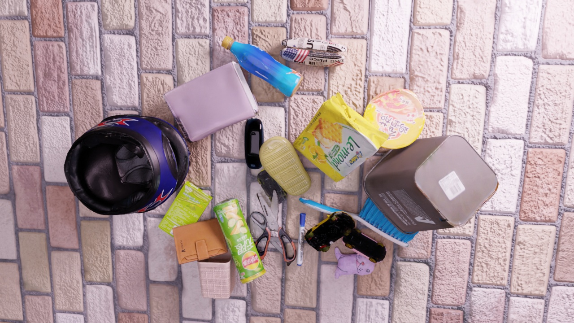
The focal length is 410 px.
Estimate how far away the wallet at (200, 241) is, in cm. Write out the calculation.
Endpoints: (175, 247), (223, 235)
True size ≈ 13.3 cm
Size in pixels = sqrt((223 - 175)^2 + (247 - 235)^2) = 49 px
Distance = focal length * true size / size in pixels = 410 * 13.3 / 49 = 111.3 cm
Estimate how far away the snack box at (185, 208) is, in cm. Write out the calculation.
Endpoints: (199, 188), (169, 234)
True size ≈ 15.4 cm
Size in pixels = sqrt((199 - 169)^2 + (234 - 188)^2) = 55 px
Distance = focal length * true size / size in pixels = 410 * 15.4 / 55 = 114.8 cm
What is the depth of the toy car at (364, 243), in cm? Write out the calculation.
Endpoints: (344, 233), (384, 257)
True size ≈ 12.4 cm
Size in pixels = sqrt((384 - 344)^2 + (257 - 233)^2) = 47 px
Distance = focal length * true size / size in pixels = 410 * 12.4 / 47 = 108.2 cm
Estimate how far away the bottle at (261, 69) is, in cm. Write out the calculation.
Endpoints: (223, 39), (298, 88)
True size ≈ 22.2 cm
Size in pixels = sqrt((298 - 223)^2 + (88 - 39)^2) = 90 px
Distance = focal length * true size / size in pixels = 410 * 22.2 / 90 = 101.1 cm
